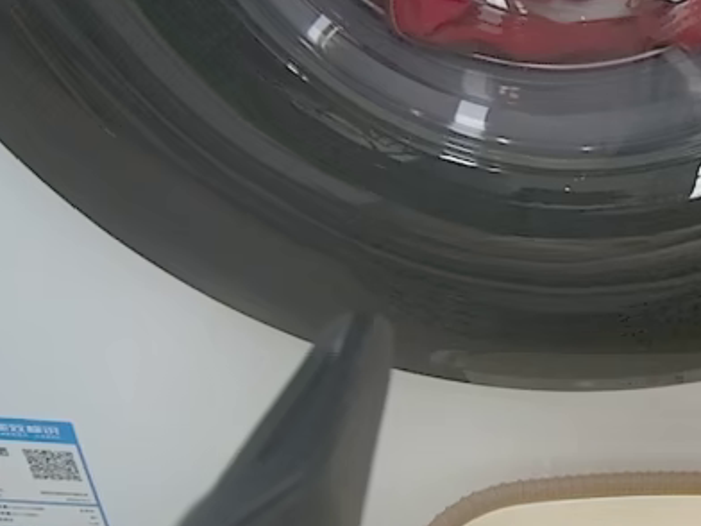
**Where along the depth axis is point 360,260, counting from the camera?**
Around 342 millimeters.

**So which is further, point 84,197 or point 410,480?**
Point 410,480.

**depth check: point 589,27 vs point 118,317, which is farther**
Point 118,317.

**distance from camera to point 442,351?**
Around 360 millimeters.

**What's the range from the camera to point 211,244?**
Around 346 millimeters.

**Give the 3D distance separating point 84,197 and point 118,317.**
Around 89 millimeters.

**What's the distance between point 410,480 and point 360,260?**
Around 181 millimeters.

